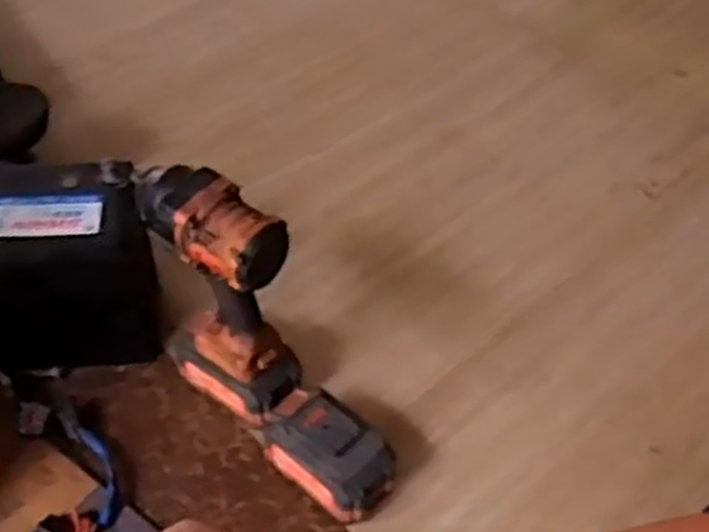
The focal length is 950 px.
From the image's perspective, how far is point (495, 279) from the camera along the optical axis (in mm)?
1159

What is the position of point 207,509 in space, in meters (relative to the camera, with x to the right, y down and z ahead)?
(-0.156, 0.258, 1.005)

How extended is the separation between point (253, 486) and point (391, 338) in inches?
9.34

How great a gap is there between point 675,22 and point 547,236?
72.9cm

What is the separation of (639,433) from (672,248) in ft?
0.880

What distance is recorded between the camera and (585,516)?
3.203 ft

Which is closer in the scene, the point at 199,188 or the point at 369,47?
the point at 199,188

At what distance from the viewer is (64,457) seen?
99.3cm

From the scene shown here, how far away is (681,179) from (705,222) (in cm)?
12.1

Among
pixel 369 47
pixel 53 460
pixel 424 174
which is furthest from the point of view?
pixel 369 47

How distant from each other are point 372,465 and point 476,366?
213 millimetres

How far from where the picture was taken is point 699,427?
3.421 ft

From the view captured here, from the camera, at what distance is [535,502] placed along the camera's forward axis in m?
0.976

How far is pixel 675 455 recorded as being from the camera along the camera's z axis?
3.355 ft

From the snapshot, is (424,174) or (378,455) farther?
(424,174)

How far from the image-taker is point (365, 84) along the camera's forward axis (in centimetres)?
146.9

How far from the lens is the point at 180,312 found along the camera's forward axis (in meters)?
1.133

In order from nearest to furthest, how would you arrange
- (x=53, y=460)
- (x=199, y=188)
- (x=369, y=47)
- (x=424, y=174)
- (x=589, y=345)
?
(x=199, y=188) → (x=53, y=460) → (x=589, y=345) → (x=424, y=174) → (x=369, y=47)

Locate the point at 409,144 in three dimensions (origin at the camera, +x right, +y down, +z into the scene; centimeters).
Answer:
(7.9, -17.6, 136.7)

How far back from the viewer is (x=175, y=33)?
5.272 ft

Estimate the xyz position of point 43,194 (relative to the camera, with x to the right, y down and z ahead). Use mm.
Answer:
(-323, -74, 982)

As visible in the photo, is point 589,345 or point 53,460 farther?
point 589,345

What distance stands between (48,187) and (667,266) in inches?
28.80
